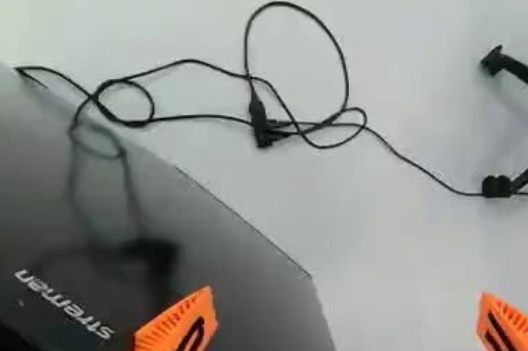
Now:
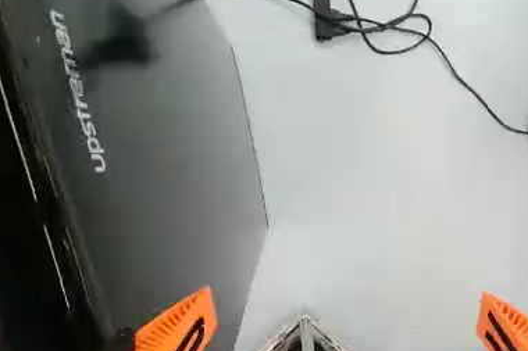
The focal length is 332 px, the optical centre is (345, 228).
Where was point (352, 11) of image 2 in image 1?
[288, 118]
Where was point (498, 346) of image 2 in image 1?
on the gripper
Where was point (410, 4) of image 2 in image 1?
[342, 101]
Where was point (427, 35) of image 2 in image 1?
[363, 125]
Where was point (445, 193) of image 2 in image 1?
[410, 265]
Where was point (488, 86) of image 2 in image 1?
[431, 159]
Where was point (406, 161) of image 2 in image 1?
[365, 242]
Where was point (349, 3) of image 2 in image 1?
[284, 111]
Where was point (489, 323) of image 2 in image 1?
on the gripper
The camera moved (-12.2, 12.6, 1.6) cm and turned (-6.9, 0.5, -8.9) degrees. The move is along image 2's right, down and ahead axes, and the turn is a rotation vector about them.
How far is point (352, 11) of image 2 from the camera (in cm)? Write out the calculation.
Same point in image 1: (288, 118)
Lens distortion: small
With the camera's turn undone = (288, 118) rotated by (6.9, -0.5, 8.9) degrees = (304, 63)
Disparity in y = 63 - 11 = 52 px
Pixels from centre = 63 - 228 = -165 px
Depth = (focal length × move down - pixels from centre × move ahead) / disparity = (332 × 12.6 - (-165) × 1.6) / 52 = (4183.2 - (-264)) / 52 = 4447.2 / 52 = 85.5 cm
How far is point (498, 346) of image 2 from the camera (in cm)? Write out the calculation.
Same point in image 1: it moves with the camera, so can't triangulate
Depth ≈ 15.9 cm
